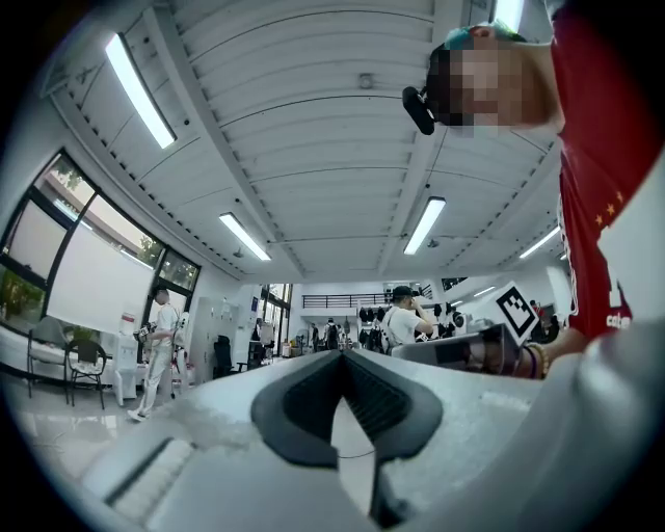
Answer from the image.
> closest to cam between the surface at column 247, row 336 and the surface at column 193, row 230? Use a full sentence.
Of the two, the surface at column 247, row 336 and the surface at column 193, row 230, the one nearest the camera is the surface at column 193, row 230.
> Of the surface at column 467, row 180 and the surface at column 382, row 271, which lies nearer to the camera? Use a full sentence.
Measured from the camera, the closer of the surface at column 467, row 180 and the surface at column 382, row 271 is the surface at column 467, row 180.
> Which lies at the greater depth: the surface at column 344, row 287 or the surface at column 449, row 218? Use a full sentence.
Of the surface at column 344, row 287 and the surface at column 449, row 218, the camera is farther from the surface at column 344, row 287.
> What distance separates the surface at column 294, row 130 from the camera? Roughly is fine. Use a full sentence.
The distance between the lens and the surface at column 294, row 130 is 1.1 m.
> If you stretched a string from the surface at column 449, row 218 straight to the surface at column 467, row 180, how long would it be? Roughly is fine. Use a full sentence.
The 3D distance between the surface at column 449, row 218 and the surface at column 467, row 180 comes to 0.7 m.
